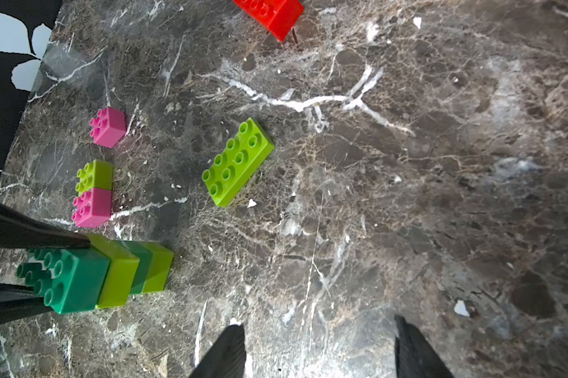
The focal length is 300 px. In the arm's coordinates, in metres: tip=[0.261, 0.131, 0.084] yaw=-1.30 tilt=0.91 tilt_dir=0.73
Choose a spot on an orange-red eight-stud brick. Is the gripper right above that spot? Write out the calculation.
Orange-red eight-stud brick: pixel (267, 1)
Where the gripper would land: (389, 311)
Gap right in the image ≈ -0.079 m
Gap up in the image ≈ 0.213 m
Image right, in the arm's axes = (cos(yaw), sin(yaw)) = (cos(-1.30), sin(-1.30)) = (0.267, -0.964)
Image up, in the arm's axes = (-sin(yaw), cos(yaw)) = (0.964, 0.267)
Move = gap right × image right + gap up × image up = -0.079 × (0.267, -0.964) + 0.213 × (0.964, 0.267) = (0.184, 0.133) m
Target = tip + move = (0.261, 0.131) + (0.184, 0.133) = (0.445, 0.264) m
Distance to move = √(0.184² + 0.133²) = 0.227 m
Lined up (within 0.02 m)? 0.227 ≥ 0.02, so no
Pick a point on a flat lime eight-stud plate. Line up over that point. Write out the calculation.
Flat lime eight-stud plate: pixel (237, 160)
Where the gripper would land: (389, 311)
Gap right in the image ≈ -0.110 m
Gap up in the image ≈ 0.094 m
Image right, in the arm's axes = (cos(yaw), sin(yaw)) = (cos(-1.30), sin(-1.30)) = (0.267, -0.964)
Image up, in the arm's axes = (-sin(yaw), cos(yaw)) = (0.964, 0.267)
Move = gap right × image right + gap up × image up = -0.110 × (0.267, -0.964) + 0.094 × (0.964, 0.267) = (0.061, 0.131) m
Target = tip + move = (0.261, 0.131) + (0.061, 0.131) = (0.322, 0.262) m
Distance to move = √(0.061² + 0.131²) = 0.145 m
Lined up already (within 0.02 m)? 0.145 ≥ 0.02, so no
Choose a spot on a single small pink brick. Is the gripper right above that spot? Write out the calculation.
Single small pink brick: pixel (108, 126)
Where the gripper would land: (389, 311)
Gap right in the image ≈ -0.307 m
Gap up in the image ≈ 0.162 m
Image right, in the arm's axes = (cos(yaw), sin(yaw)) = (cos(-1.30), sin(-1.30)) = (0.267, -0.964)
Image up, in the arm's axes = (-sin(yaw), cos(yaw)) = (0.964, 0.267)
Move = gap right × image right + gap up × image up = -0.307 × (0.267, -0.964) + 0.162 × (0.964, 0.267) = (0.074, 0.339) m
Target = tip + move = (0.261, 0.131) + (0.074, 0.339) = (0.335, 0.470) m
Distance to move = √(0.074² + 0.339²) = 0.347 m
Lined up (within 0.02 m)? 0.347 ≥ 0.02, so no
